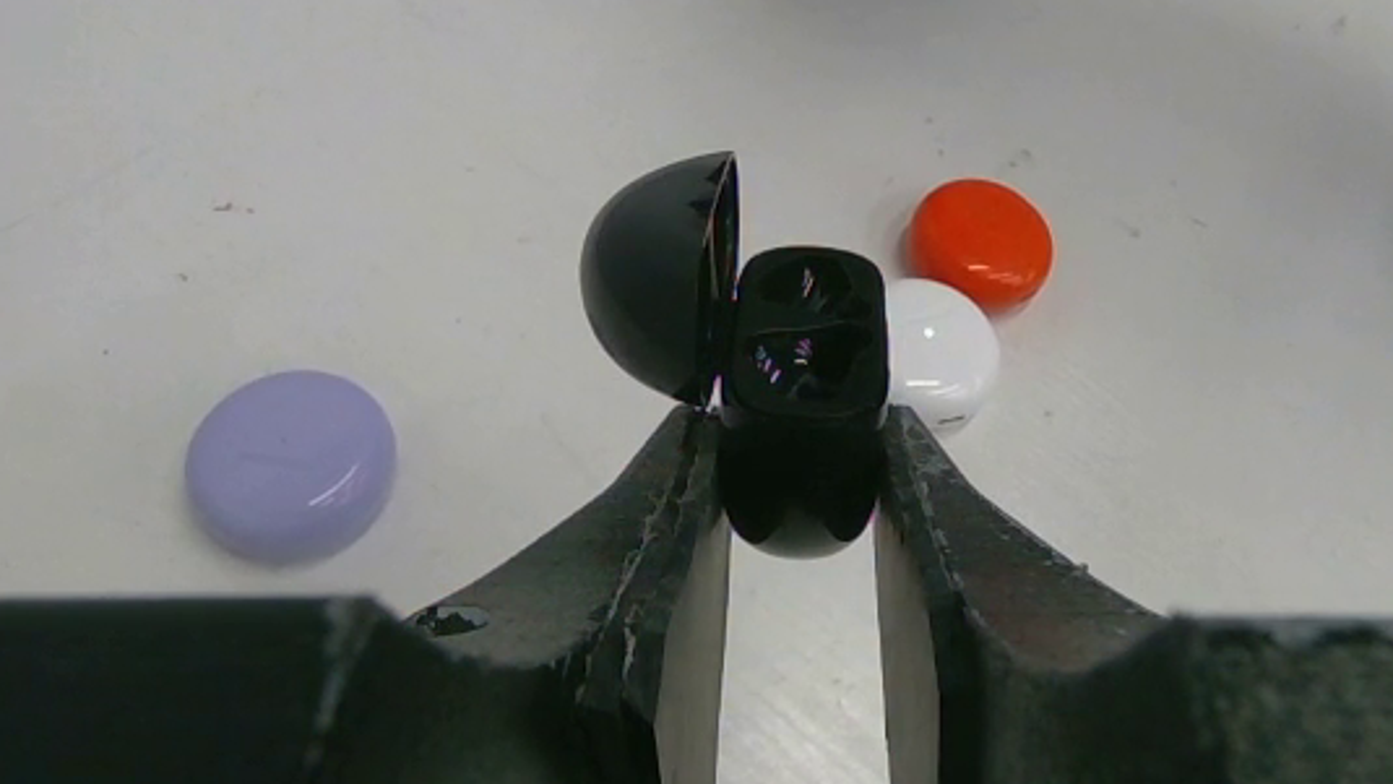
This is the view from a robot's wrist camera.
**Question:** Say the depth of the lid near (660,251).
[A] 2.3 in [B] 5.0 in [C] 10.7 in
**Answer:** B

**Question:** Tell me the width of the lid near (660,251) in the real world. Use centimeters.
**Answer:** 2.0 cm

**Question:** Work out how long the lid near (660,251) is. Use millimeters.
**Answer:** 30 mm

